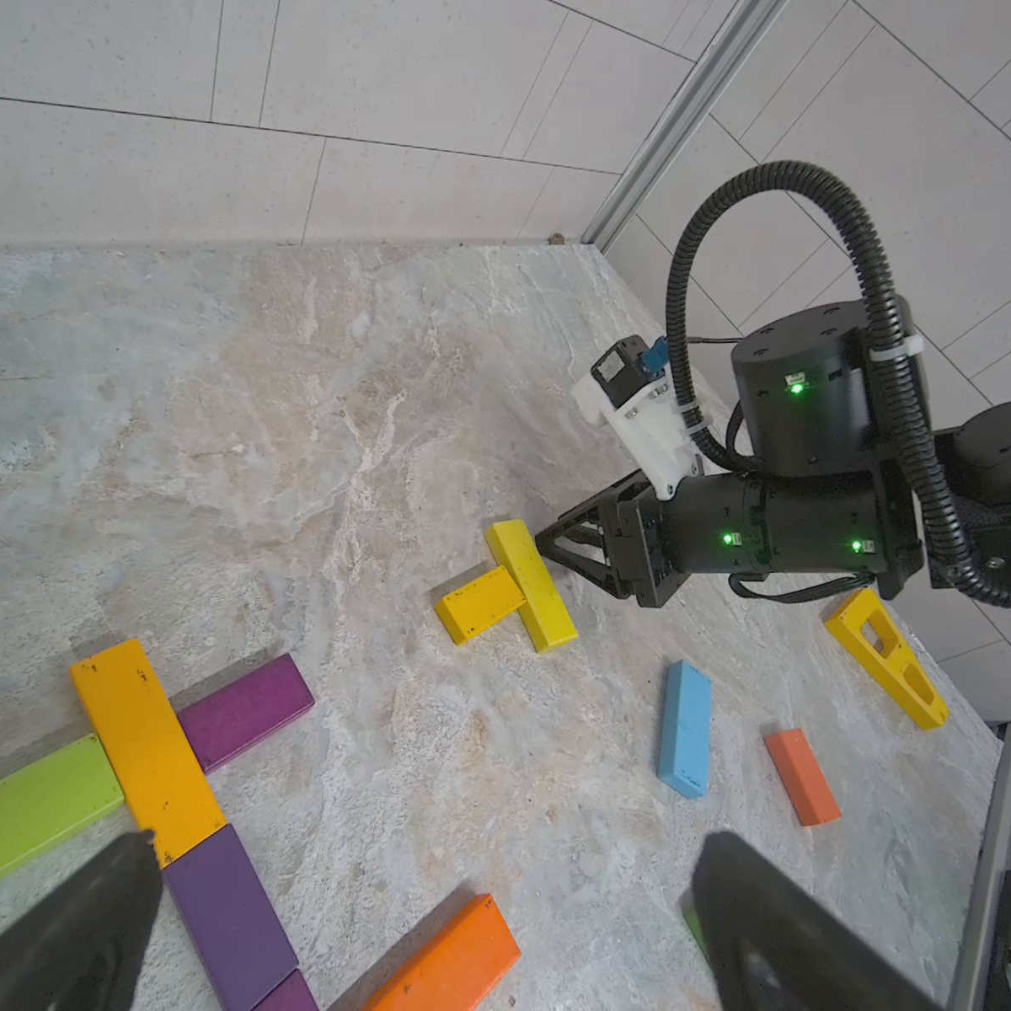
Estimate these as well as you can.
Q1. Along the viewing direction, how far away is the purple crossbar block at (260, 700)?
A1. 26.8 cm.

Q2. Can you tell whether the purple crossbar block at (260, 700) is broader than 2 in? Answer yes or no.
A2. No.

